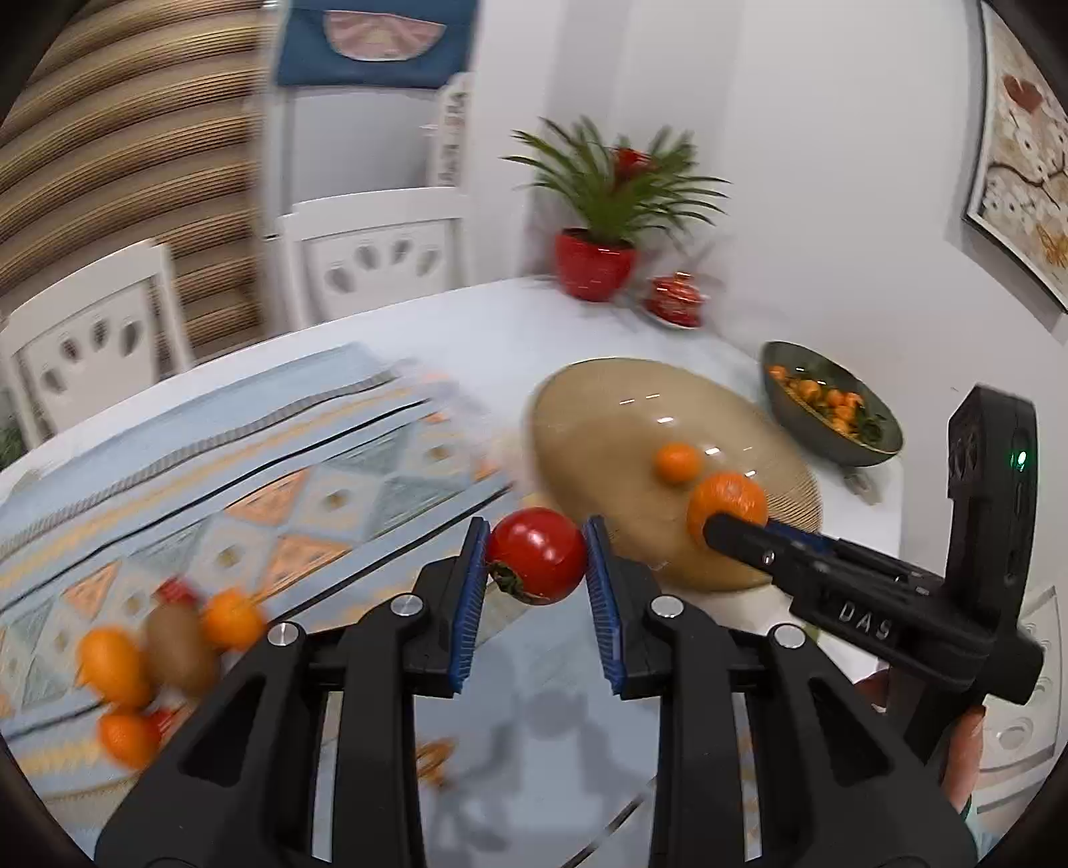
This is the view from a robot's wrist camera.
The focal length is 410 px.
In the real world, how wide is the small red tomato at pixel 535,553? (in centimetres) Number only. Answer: 2.8
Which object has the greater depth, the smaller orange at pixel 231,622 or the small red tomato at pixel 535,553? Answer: smaller orange
